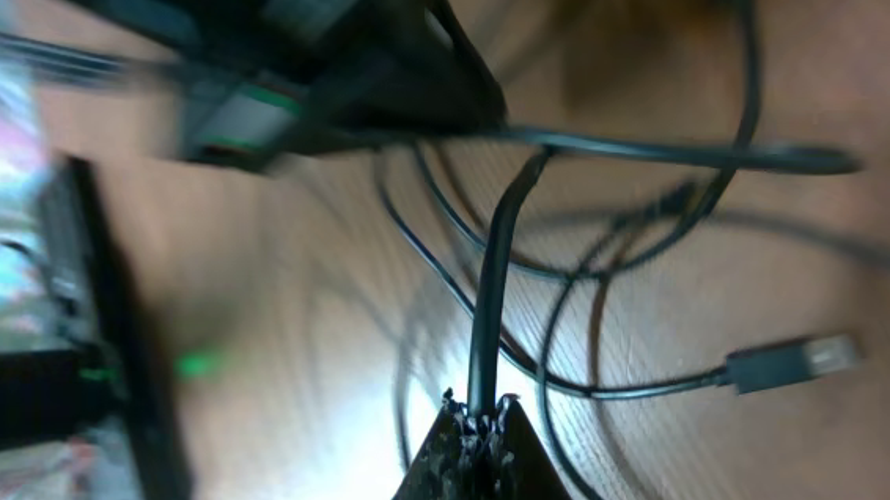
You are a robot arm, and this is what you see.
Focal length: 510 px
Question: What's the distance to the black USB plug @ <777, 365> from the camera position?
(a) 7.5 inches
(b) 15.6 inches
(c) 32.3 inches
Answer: (a)

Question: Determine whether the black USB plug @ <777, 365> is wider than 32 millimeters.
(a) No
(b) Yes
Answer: (a)

